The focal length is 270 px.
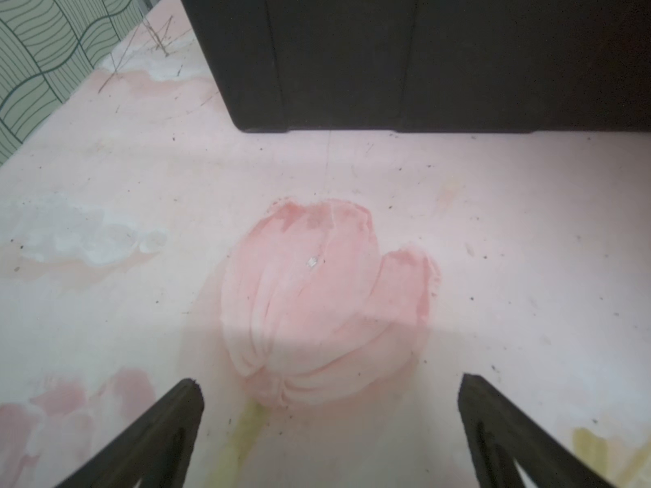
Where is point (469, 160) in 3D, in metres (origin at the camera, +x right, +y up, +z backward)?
(0.094, 0.051, -0.177)

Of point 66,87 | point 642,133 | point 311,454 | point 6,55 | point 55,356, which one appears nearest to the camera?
point 311,454

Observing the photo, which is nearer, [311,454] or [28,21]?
[311,454]

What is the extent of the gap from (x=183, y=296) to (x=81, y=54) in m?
0.336

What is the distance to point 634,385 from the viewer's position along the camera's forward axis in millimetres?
113

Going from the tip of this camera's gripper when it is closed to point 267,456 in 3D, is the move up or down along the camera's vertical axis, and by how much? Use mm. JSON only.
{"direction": "down", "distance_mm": 31}

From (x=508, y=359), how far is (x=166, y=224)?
19.3cm

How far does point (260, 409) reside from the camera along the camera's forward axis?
0.390 feet

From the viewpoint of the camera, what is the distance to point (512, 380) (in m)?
0.117

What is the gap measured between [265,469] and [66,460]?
82 mm

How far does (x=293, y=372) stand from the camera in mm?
125

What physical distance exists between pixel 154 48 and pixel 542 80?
33.2 cm

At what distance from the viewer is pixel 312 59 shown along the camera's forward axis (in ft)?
0.491

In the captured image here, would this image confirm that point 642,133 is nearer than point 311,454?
No

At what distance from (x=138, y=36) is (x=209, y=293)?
303 millimetres

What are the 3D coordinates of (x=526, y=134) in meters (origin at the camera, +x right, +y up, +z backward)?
(0.139, 0.071, -0.185)

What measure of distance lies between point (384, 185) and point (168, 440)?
0.495ft

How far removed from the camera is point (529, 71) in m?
0.144

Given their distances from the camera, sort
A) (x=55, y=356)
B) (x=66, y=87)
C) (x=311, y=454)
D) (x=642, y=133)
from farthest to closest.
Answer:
(x=66, y=87)
(x=642, y=133)
(x=55, y=356)
(x=311, y=454)

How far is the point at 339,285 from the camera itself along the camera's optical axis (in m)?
0.142

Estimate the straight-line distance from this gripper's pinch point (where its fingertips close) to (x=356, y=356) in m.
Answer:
0.032

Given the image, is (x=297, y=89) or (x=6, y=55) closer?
(x=297, y=89)

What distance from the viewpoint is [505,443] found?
73mm

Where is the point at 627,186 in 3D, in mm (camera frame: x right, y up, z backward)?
(181, 33, -160)

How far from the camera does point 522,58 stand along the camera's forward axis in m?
0.139

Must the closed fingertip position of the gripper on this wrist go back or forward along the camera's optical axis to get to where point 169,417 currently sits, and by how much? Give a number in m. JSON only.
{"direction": "back", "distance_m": 0.017}

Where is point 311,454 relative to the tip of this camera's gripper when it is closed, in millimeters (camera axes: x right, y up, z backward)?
(-8, -30, -14)
